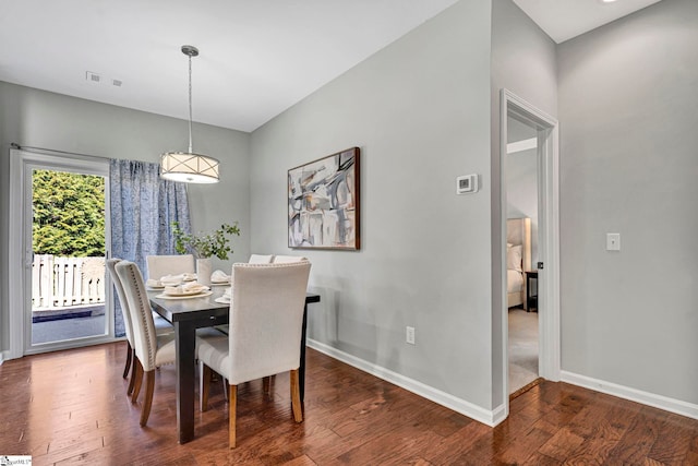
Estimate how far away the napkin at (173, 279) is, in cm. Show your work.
Edges: (159, 281), (183, 279)
Real size ≈ 19.2 cm
Size in the image = √((183 − 159)² + (281 − 279)²) = 24 px
Focal length ≈ 350 px
Depth = focal length × real size ÷ size in the image = 350 × 19.2 ÷ 24 = 280.0 cm
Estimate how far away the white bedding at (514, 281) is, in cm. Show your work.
Edges: (514, 269), (514, 292)
Real size ≈ 33.6 cm
Size in the image = 292 − 269 = 23 px
Depth = focal length × real size ÷ size in the image = 350 × 33.6 ÷ 23 = 511.3 cm
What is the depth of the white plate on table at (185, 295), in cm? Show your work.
Edges: (155, 297), (212, 294)
Real size ≈ 38.1 cm
Size in the image = √((212 − 155)² + (297 − 294)²) = 57 px
Depth = focal length × real size ÷ size in the image = 350 × 38.1 ÷ 57 = 233.9 cm
